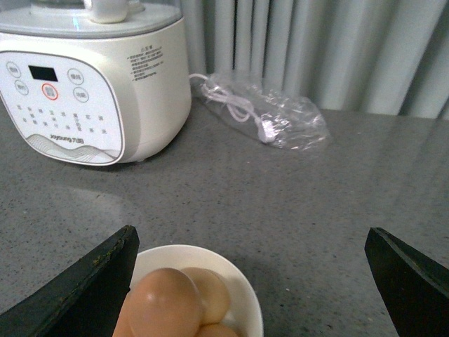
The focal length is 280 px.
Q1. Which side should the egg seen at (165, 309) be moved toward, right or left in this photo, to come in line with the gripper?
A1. right

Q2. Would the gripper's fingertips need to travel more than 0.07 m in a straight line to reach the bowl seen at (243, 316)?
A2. yes

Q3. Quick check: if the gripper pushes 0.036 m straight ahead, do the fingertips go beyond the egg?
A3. yes

